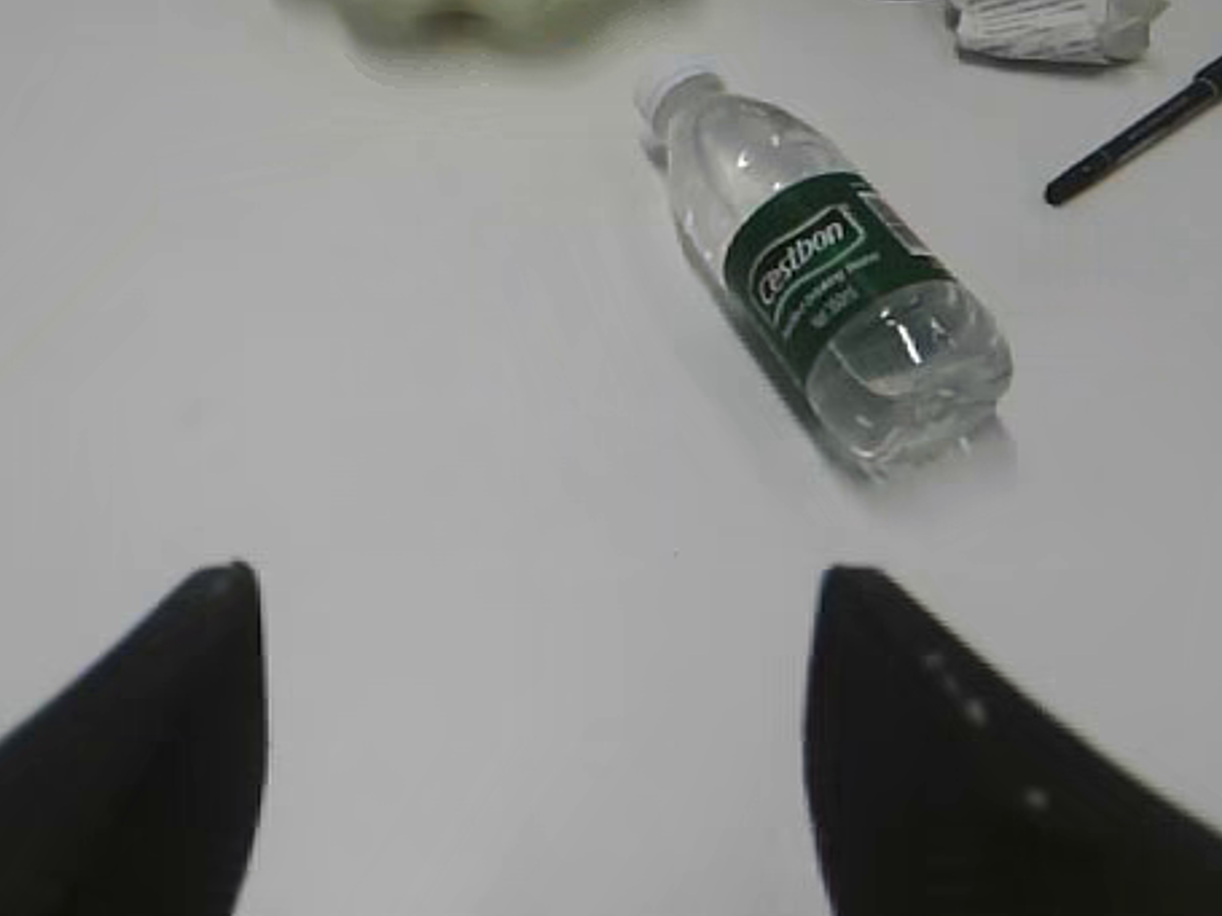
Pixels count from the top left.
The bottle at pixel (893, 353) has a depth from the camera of 39.4 cm.
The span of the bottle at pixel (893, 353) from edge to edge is 5.6 cm.
